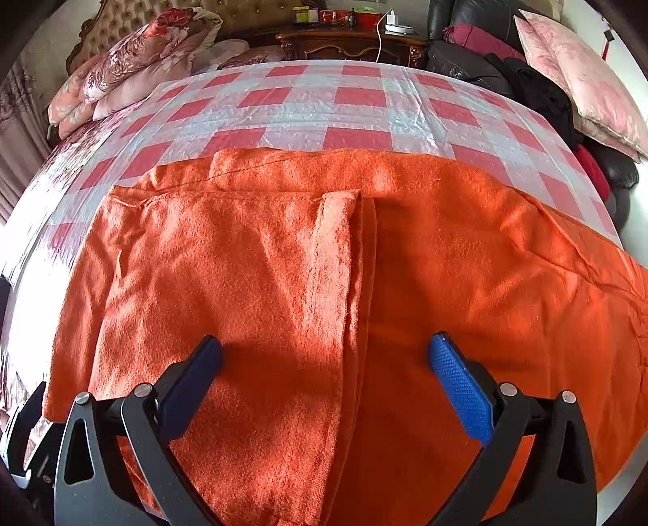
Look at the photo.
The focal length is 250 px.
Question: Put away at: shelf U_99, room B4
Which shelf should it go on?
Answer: Shelf U_99

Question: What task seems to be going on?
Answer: Folding a cloth

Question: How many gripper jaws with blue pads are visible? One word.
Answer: Two

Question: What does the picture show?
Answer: Two black gripper jaws with blue pads are in front of a partly folded orange cloth on a bed with a pink and white checked cover, with pillows, a wooden nightstand and a black chair behind.

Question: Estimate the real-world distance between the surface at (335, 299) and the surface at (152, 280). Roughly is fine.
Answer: 11 centimetres

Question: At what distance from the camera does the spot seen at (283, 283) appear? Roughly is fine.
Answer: 12 centimetres

